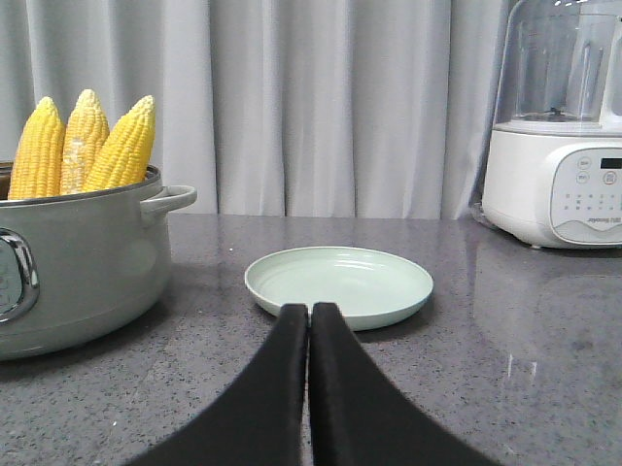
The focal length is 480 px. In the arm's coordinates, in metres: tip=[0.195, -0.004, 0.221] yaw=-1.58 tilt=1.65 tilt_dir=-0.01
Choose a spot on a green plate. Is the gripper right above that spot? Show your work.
Green plate: at (340, 277)
Going straight down, the gripper lands: below the picture
Gap right in the picture ≈ 0.037 m
Gap up in the picture ≈ 0.410 m
Picture right, in the arm's axes = (cos(yaw), sin(yaw)) = (cos(-1.58), sin(-1.58)) = (-0.009, -1.000)
Picture up, in the arm's axes = (-sin(yaw), cos(yaw)) = (1.000, -0.009)
Move = gap right × picture right + gap up × picture up = 0.037 × (-0.009, -1.000) + 0.410 × (1.000, -0.009) = (0.410, -0.041) m
Target = tip + move = (0.195, -0.004) + (0.410, -0.041) = (0.605, -0.045) m
Distance to move = √(0.410² + (-0.041)²) = 0.412 m
Lined up (within 0.02 m)? 0.412 ≥ 0.02, so no
